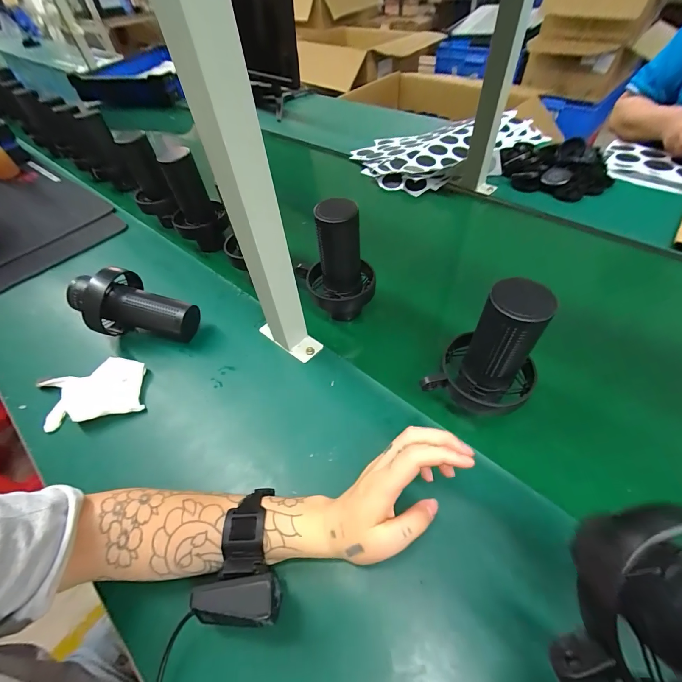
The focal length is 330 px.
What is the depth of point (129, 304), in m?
0.453
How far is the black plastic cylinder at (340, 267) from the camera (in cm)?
46.3
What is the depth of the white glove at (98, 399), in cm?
44.0
